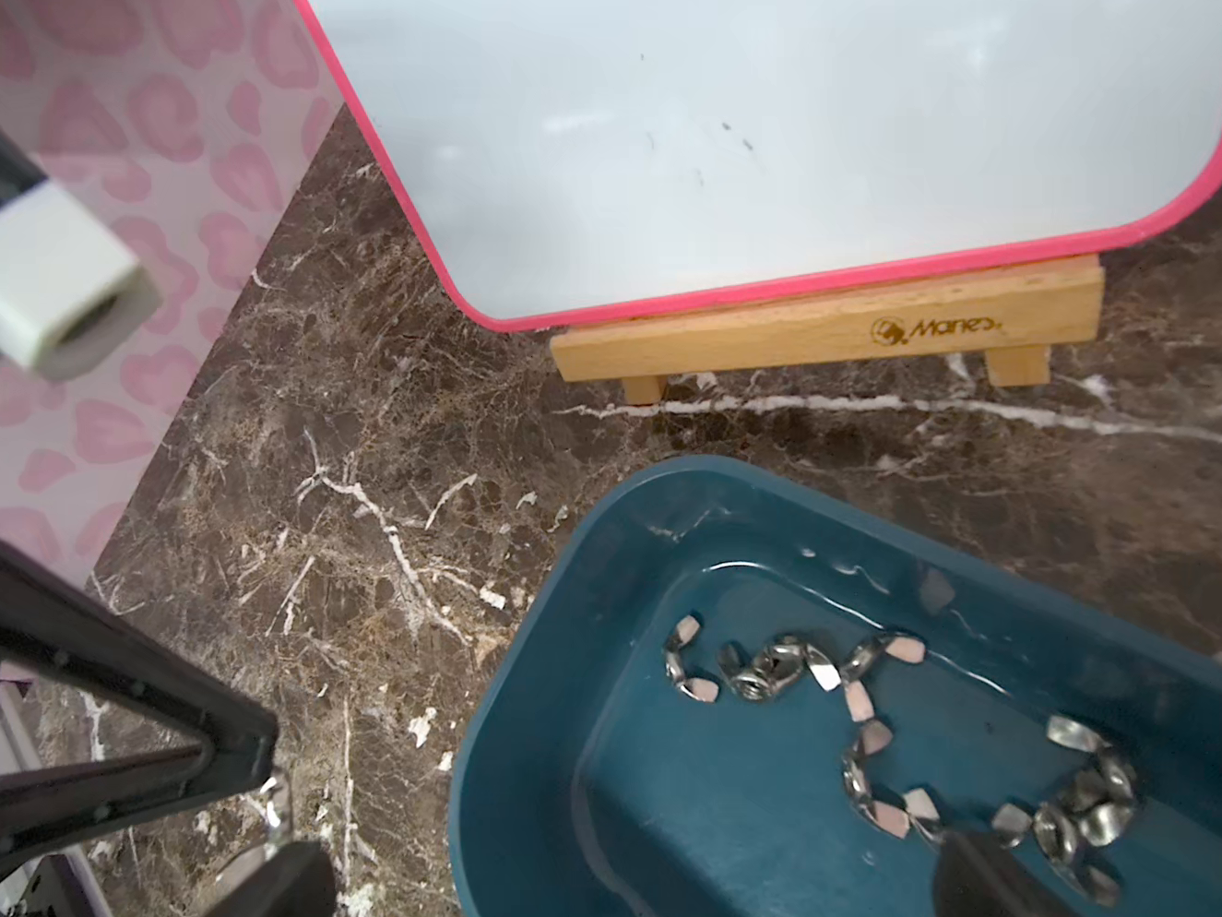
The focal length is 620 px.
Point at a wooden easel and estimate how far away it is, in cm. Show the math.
Location: (827, 338)
Edges: (622, 382), (1100, 314)
Span in the image = sqrt((1100 - 622)**2 + (382 - 314)**2) = 483 px
True span ~ 18.3 cm
Distance = focal length * true span / span in the image = 620 * 18.3 / 483 = 23.5 cm
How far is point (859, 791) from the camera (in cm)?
20.6
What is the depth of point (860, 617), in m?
0.228
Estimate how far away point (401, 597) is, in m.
0.350
